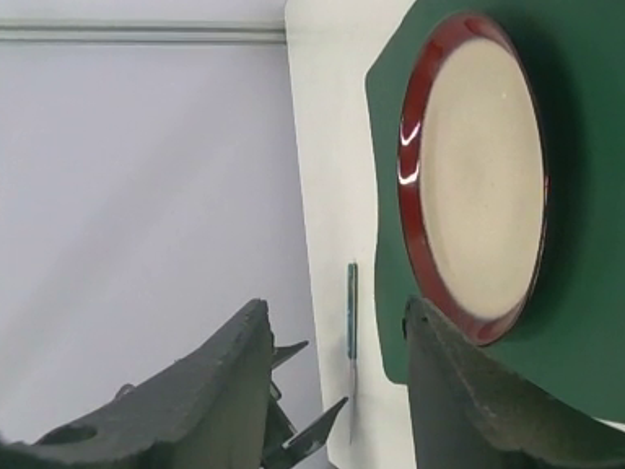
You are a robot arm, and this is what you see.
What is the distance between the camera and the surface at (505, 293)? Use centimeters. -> Around 36.0 centimeters.
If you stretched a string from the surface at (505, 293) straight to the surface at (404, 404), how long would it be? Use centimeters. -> Around 24.9 centimeters.
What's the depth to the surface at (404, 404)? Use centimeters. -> Around 57.6 centimeters.
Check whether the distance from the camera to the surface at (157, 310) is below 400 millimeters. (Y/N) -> N.
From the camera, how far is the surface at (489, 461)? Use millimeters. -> Around 63 millimeters.
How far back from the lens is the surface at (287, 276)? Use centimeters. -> Around 103.2 centimeters.
